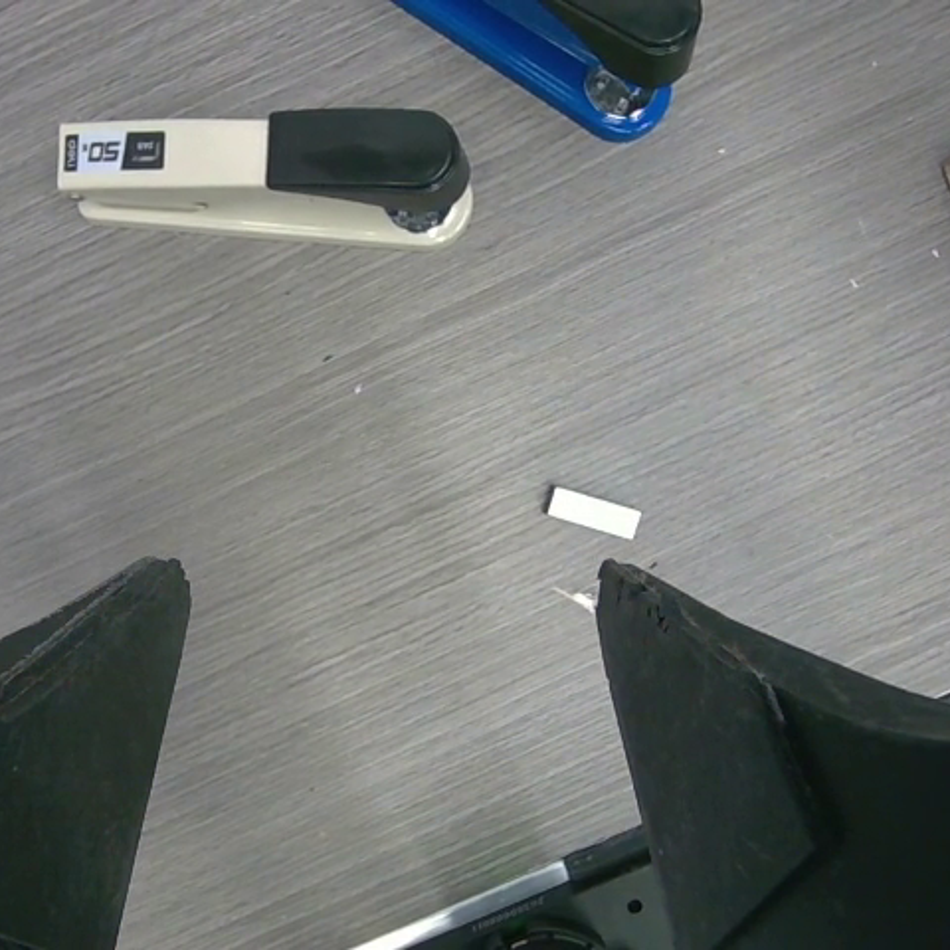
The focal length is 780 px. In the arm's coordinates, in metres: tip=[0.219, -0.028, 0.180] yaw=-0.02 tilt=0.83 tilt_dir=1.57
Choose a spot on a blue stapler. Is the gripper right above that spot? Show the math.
Blue stapler: pixel (604, 60)
Spot straight below the gripper: (399, 505)
Gap right in the picture: about 0.071 m
Gap up in the picture: about 0.154 m
Picture right, in the arm's axes = (cos(yaw), sin(yaw)) = (cos(-0.02), sin(-0.02)) = (1.000, -0.020)
Picture up, in the arm's axes = (-sin(yaw), cos(yaw)) = (0.020, 1.000)
Move = gap right * picture right + gap up * picture up = 0.071 * (1.000, -0.020) + 0.154 * (0.020, 1.000) = (0.074, 0.153) m
New position = tip + move = (0.219, -0.028) + (0.074, 0.153) = (0.293, 0.125) m
Distance to move = sqrt(0.074^2 + 0.153^2) = 0.170 m
Lined up (within 0.02 m)? 0.170 >= 0.02, so no
